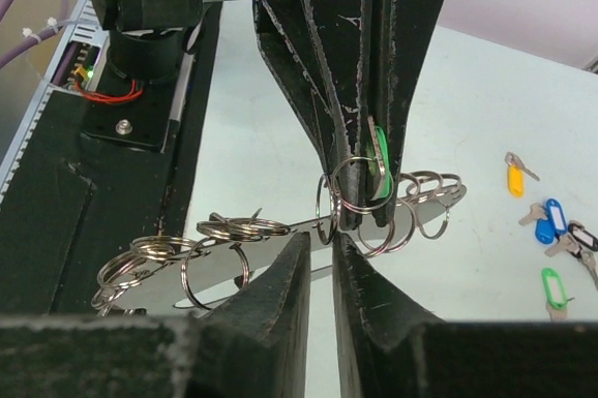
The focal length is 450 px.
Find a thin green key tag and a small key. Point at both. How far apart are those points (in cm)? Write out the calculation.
Thin green key tag: pixel (556, 294), depth ≈ 48.5 cm
Small key: pixel (537, 214), depth ≈ 54.2 cm
Offset in the image plane ≈ 8.4 cm
Depth offset = 54.2 - 48.5 = 5.7 cm
Distance = √(offset in the image plane² + depth offset²) = √(8.4² + 5.7²) = 10.2 cm
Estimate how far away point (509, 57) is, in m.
0.72
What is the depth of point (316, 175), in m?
0.47
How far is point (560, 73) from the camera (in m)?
0.75
